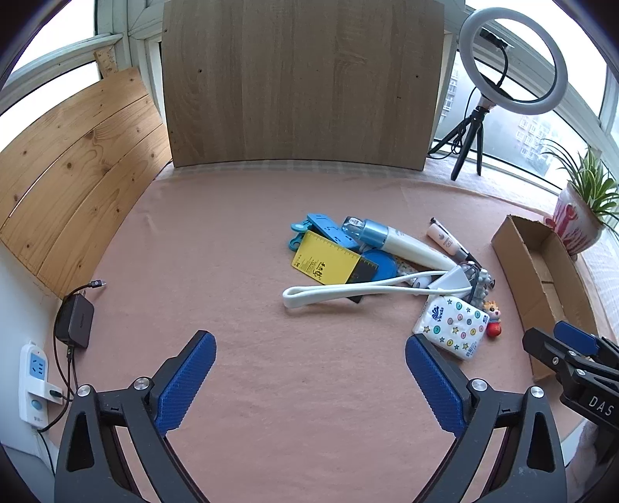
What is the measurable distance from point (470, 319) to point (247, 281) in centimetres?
25.2

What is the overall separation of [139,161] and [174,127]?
10.1 centimetres

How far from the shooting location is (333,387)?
0.203 m

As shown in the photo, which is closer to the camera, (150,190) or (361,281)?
(361,281)

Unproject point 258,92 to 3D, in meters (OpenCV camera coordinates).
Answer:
(-0.097, -0.317, 0.349)

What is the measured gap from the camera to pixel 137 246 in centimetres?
29.6

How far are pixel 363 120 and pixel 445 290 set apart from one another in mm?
350

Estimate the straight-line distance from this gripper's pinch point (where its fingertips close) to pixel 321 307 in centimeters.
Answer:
12.5

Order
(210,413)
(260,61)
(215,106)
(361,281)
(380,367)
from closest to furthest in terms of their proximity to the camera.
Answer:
(210,413)
(380,367)
(361,281)
(260,61)
(215,106)

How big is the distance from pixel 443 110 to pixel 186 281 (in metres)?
0.670

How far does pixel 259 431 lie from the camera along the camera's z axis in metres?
0.173

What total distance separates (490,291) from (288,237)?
30.1 cm

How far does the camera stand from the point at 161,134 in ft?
1.383

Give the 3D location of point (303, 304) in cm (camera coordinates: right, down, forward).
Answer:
(-0.7, 4.2, 24.4)

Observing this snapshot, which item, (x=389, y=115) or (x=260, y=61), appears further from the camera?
(x=389, y=115)

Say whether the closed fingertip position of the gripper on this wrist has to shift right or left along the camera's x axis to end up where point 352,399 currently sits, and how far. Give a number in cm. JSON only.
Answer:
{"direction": "right", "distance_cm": 3.9}

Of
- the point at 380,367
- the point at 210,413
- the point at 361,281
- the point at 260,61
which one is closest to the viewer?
the point at 210,413

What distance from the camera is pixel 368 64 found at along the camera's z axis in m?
0.310

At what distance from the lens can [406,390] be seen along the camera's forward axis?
19.9 centimetres

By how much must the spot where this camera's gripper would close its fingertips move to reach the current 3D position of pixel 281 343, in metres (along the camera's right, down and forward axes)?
(-0.030, 0.045, 0.097)

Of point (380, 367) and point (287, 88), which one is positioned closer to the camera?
point (380, 367)

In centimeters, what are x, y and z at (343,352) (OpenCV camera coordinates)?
(3.3, 8.8, 22.4)

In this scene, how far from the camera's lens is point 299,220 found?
334 millimetres

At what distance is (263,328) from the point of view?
0.776ft

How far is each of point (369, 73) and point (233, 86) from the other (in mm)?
252

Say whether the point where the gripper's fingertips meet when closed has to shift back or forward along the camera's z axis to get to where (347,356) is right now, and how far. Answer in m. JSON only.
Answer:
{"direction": "forward", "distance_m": 0.091}

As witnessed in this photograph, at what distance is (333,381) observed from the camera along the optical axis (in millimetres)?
206
